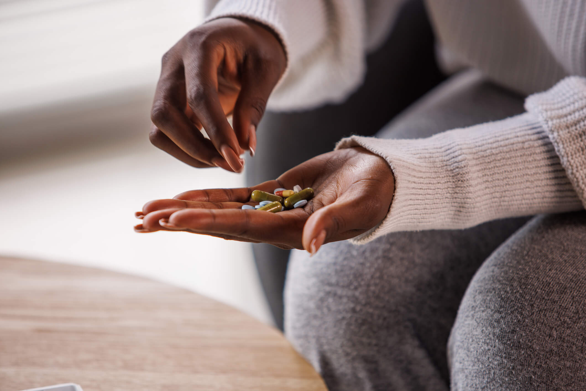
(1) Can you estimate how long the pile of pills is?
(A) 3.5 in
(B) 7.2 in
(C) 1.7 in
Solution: C
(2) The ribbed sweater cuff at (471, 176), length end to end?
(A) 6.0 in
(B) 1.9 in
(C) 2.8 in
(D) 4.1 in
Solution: A
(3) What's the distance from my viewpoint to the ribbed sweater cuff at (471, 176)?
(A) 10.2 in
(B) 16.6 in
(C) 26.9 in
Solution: B
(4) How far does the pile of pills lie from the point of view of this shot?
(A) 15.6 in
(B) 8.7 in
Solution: A
